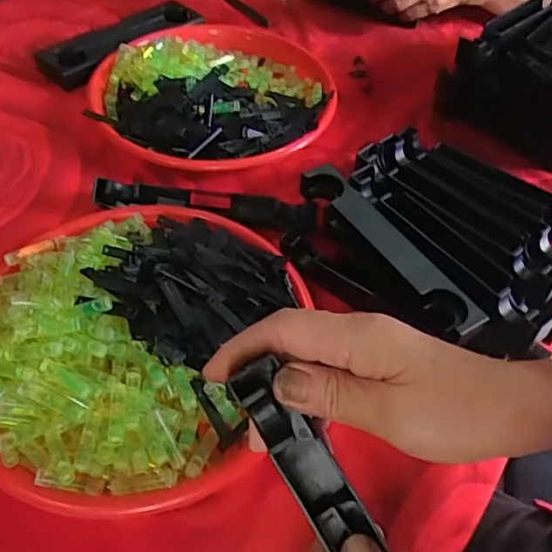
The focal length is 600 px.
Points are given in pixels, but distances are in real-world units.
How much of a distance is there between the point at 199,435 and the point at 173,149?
0.913 ft

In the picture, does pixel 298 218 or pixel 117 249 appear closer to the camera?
pixel 117 249

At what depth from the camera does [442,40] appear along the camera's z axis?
0.787 m

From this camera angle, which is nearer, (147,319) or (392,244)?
(147,319)

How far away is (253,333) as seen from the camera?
11.06 inches

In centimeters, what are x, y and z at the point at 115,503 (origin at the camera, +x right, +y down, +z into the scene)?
(-9.7, 13.8, 36.6)

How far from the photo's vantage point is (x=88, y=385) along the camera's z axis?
39.8 centimetres

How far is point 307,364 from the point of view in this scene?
11.07 inches

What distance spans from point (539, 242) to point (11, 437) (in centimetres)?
40.9

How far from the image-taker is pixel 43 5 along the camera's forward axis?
2.535 ft

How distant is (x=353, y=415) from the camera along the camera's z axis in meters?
0.268

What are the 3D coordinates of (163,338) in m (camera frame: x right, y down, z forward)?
(-0.076, 0.043, 0.410)

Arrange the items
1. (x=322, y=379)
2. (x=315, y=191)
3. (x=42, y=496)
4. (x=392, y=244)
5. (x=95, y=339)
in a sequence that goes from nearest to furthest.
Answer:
(x=322, y=379) < (x=42, y=496) < (x=95, y=339) < (x=392, y=244) < (x=315, y=191)

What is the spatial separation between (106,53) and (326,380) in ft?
1.782

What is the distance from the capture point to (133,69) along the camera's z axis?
65.0cm

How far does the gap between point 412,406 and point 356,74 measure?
0.558 metres

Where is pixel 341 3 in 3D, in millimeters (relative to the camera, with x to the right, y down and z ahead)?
(84, -349, 769)

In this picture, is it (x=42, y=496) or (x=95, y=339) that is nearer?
(x=42, y=496)

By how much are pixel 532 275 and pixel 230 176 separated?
0.281 m

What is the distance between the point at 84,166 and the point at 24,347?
24.0 cm

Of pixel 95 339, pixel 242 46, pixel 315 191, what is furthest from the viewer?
pixel 242 46

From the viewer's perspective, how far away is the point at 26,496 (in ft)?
1.189

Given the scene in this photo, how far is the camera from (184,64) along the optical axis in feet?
2.156
